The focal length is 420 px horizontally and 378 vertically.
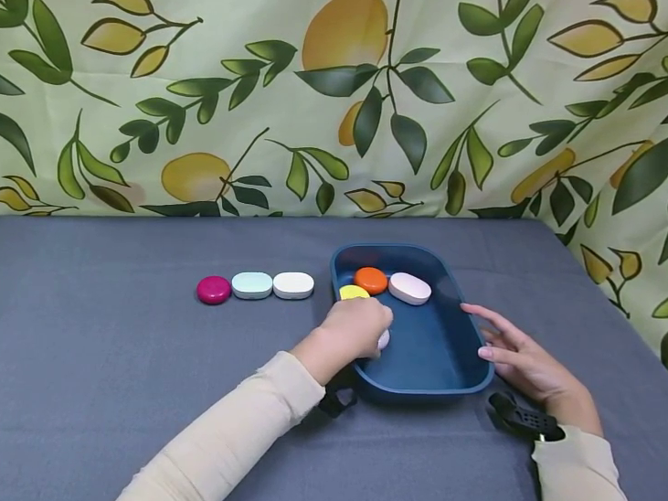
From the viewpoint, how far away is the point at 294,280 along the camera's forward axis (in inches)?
24.55

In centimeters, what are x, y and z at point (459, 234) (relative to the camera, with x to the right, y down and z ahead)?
(21.2, -3.2, 77.7)

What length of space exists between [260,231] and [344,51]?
0.347m

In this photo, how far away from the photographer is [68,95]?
1.666ft

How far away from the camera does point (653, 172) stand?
61.2 cm

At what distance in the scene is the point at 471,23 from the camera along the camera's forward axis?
0.538 metres

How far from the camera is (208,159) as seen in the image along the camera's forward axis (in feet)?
2.017

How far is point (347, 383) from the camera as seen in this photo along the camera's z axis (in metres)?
0.482

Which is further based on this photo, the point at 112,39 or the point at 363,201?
the point at 363,201

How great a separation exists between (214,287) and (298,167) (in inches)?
9.52

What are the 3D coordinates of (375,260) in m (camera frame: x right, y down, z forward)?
(0.059, 0.015, 0.657)

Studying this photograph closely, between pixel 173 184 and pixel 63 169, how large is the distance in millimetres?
166

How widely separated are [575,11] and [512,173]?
0.813ft

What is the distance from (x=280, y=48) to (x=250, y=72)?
1.83 inches

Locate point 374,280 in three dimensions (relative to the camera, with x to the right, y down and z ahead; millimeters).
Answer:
(57, 48, 653)

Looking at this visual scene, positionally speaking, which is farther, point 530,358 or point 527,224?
point 527,224

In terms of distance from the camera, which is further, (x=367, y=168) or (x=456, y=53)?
(x=367, y=168)

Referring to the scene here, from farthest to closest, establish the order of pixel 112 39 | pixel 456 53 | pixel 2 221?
pixel 2 221, pixel 456 53, pixel 112 39

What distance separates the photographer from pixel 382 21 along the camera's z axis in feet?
1.616

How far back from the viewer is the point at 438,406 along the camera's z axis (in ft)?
1.792

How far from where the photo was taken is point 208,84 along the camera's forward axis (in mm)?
494

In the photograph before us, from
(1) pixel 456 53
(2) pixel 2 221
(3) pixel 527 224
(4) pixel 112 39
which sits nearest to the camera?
(4) pixel 112 39

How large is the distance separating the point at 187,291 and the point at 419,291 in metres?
0.338
